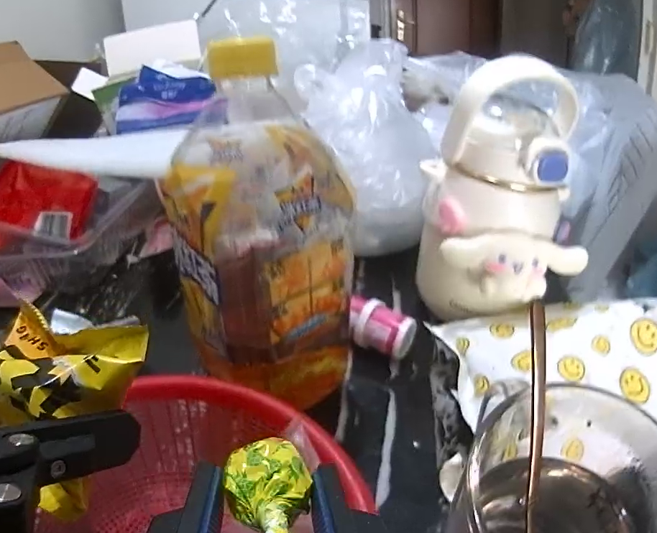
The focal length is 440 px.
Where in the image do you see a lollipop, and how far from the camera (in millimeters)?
[269, 478], 101 millimeters

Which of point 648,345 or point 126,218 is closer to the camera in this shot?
point 648,345

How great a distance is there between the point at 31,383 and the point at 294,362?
13.2 centimetres

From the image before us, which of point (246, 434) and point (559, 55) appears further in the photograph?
point (559, 55)

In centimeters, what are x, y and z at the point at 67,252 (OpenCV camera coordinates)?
(-21.9, -2.1, 33.2)

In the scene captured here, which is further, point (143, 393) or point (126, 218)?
point (126, 218)

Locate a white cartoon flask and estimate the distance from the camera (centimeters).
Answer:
(492, 230), 26.1 centimeters

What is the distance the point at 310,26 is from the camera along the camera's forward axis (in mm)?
476

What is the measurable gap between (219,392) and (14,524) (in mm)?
135

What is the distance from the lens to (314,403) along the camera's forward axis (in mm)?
248

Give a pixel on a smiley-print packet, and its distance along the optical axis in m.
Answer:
(600, 359), 0.220 m

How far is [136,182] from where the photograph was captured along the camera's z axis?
1.361 ft

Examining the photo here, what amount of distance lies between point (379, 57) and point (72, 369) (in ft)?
1.012

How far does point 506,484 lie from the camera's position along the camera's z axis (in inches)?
5.08

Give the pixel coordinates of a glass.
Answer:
(579, 503)

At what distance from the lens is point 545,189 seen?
10.02 inches

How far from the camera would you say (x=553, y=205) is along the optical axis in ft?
0.857

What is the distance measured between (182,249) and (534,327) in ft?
0.560

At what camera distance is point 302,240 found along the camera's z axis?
0.619 feet

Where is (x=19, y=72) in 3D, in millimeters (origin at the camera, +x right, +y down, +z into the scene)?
(-356, -263, 410)

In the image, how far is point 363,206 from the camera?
1.069ft
